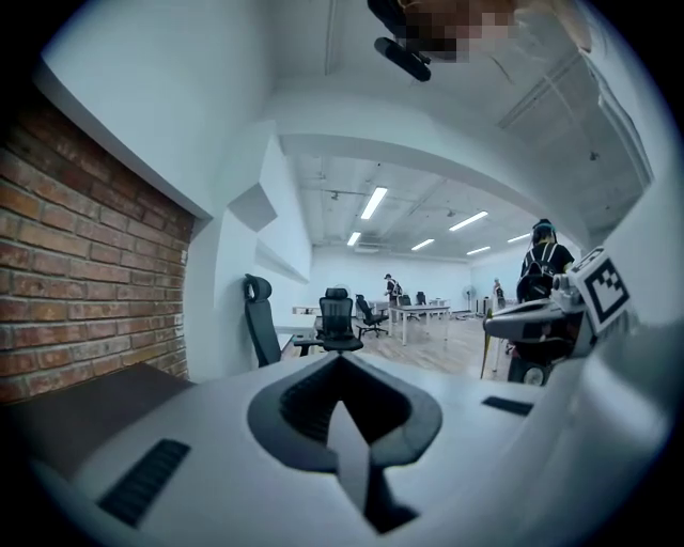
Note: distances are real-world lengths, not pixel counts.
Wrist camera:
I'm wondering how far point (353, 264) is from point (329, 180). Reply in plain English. It's about 2.56 meters.
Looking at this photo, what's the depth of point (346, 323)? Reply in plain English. It's about 2.25 meters away.
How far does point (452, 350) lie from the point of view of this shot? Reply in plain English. I'd estimate 2.37 meters.
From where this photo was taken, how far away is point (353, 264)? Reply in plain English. 4.72 meters.
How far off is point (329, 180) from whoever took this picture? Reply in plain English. Somewhere near 2.68 meters.
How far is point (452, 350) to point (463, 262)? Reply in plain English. Straight line: 3.70 meters.
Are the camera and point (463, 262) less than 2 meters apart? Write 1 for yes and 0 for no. 0
